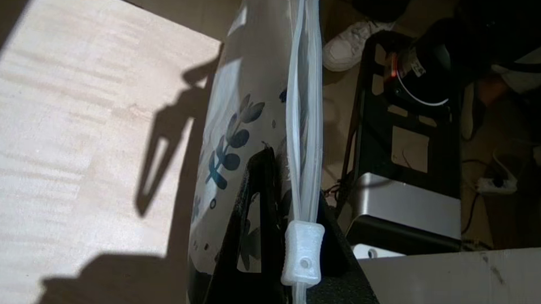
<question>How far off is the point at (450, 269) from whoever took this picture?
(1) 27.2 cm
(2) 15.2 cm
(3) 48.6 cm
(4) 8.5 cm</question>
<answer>(1) 27.2 cm</answer>
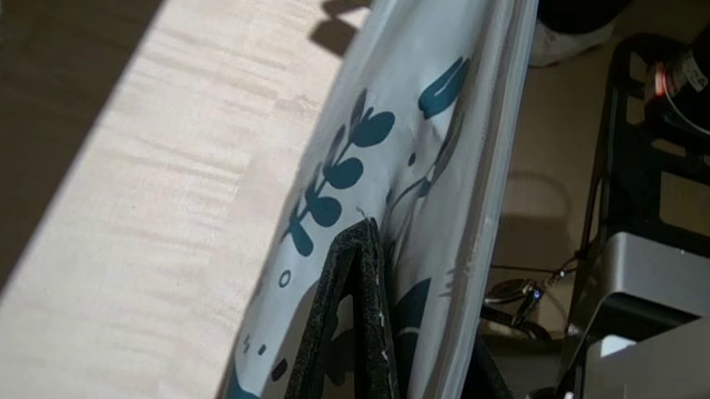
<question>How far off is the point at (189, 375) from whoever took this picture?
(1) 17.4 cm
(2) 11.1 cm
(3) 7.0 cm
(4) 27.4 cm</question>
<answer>(4) 27.4 cm</answer>
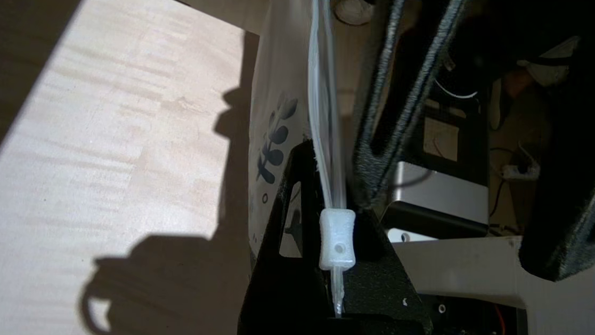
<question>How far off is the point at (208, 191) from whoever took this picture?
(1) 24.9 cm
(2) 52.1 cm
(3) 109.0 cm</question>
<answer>(1) 24.9 cm</answer>
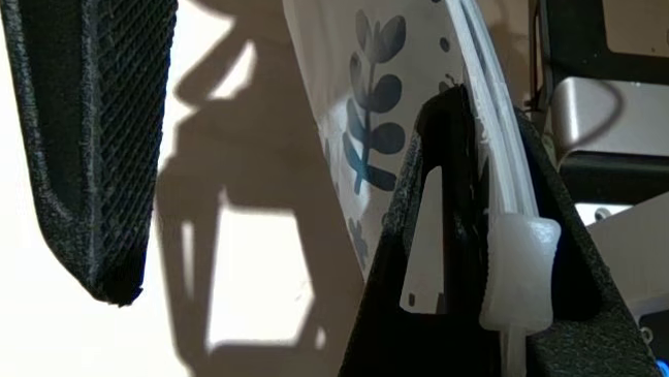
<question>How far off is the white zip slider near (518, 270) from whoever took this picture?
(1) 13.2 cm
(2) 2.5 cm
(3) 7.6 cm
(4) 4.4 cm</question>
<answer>(3) 7.6 cm</answer>
